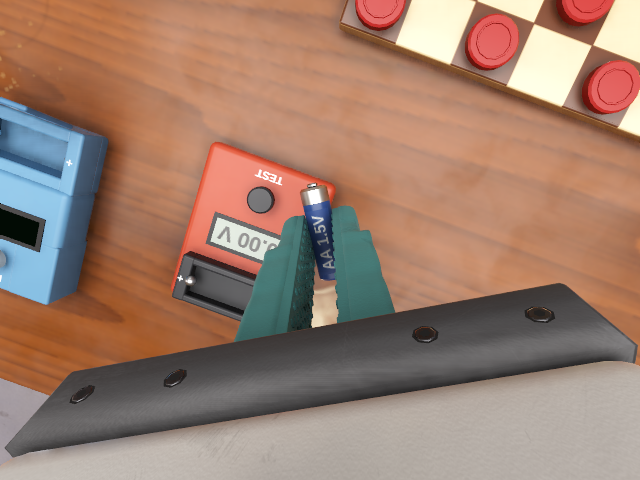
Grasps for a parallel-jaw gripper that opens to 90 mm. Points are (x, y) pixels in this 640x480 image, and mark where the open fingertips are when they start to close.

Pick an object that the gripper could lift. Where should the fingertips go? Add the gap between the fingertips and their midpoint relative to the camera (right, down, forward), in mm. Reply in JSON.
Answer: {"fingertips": [[253, 170], [271, 228]], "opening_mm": 40, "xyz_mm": [-39, -27, 238]}

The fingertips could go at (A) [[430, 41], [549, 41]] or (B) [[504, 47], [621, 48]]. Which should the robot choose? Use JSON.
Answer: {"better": "A", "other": "finger_hits_object"}

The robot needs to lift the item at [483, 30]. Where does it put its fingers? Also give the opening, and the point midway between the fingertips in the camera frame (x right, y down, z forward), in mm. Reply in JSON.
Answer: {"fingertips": [[463, 10], [514, 78]], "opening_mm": 52, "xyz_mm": [103, -119, 216]}

